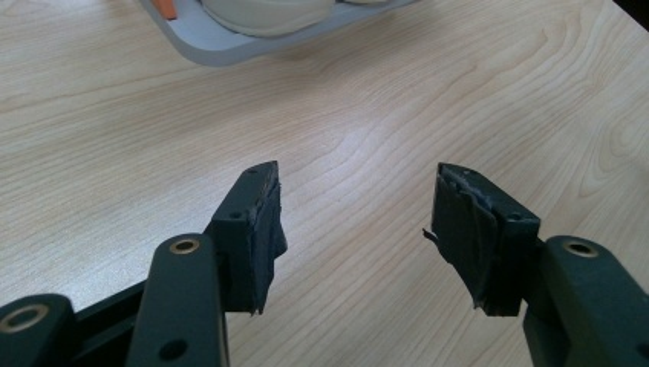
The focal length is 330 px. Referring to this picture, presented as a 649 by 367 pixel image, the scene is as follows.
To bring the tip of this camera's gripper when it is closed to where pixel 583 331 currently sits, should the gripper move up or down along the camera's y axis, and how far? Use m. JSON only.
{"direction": "down", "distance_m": 0.021}

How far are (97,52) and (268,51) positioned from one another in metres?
0.095

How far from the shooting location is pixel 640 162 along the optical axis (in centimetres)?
29.1

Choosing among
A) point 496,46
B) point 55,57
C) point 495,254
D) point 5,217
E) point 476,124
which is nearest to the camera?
point 495,254

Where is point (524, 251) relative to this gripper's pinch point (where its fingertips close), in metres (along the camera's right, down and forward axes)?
(0.034, 0.013, -0.040)

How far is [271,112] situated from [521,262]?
155 mm

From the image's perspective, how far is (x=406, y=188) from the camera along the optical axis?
0.657 ft

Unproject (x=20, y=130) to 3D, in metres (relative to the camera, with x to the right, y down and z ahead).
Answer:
(-0.137, -0.024, 0.149)

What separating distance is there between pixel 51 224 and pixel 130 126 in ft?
0.185

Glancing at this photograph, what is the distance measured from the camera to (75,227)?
13.9 centimetres

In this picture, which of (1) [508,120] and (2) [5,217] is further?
(1) [508,120]

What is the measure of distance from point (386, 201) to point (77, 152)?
6.19 inches

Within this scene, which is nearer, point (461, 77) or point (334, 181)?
point (334, 181)

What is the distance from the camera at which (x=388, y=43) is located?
25.7 centimetres

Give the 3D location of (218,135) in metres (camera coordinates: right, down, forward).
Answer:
(-0.057, -0.026, 0.178)

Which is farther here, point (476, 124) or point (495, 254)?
point (476, 124)

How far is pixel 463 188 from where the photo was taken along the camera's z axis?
0.086 metres

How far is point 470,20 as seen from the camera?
31.0cm

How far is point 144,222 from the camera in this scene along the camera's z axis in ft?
0.485

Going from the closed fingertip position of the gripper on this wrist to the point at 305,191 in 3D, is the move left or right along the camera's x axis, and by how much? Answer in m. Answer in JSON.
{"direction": "left", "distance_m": 0.020}

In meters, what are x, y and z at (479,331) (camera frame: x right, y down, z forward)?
(0.082, 0.078, 0.174)

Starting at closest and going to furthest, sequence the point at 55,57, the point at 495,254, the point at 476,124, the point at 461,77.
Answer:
the point at 495,254
the point at 55,57
the point at 476,124
the point at 461,77

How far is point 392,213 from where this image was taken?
19.0cm

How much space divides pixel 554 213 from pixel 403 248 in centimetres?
12.8

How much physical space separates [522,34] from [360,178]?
266 millimetres

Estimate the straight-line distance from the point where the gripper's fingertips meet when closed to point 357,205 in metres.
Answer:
0.075

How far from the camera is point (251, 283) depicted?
0.075 metres
